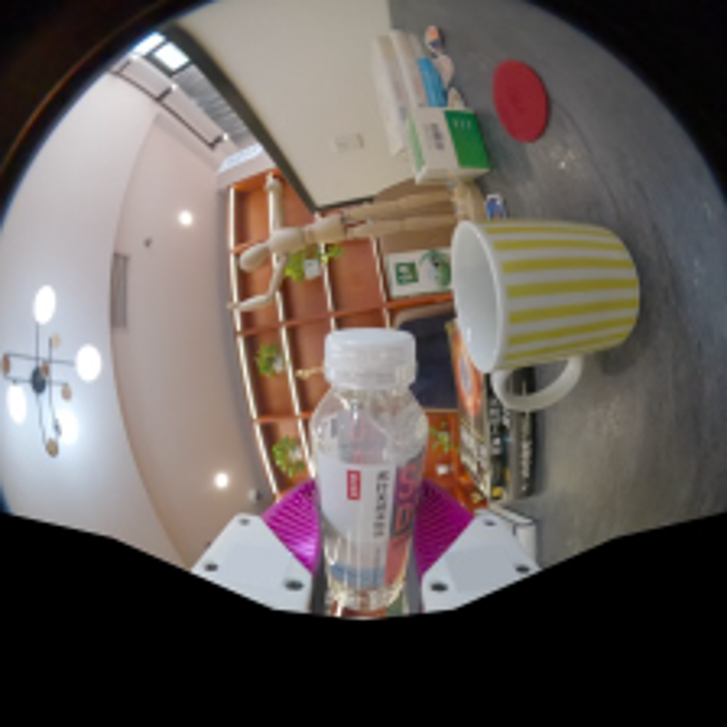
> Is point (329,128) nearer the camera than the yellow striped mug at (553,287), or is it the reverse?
the yellow striped mug at (553,287)
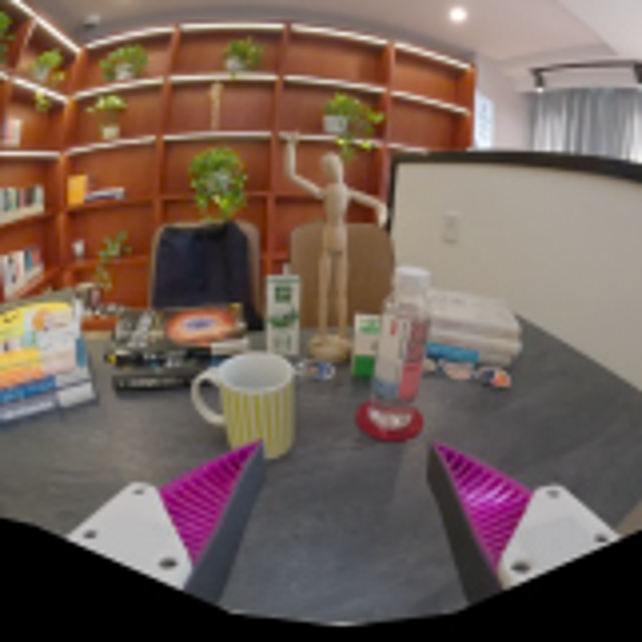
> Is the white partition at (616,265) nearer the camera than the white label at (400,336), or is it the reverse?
the white label
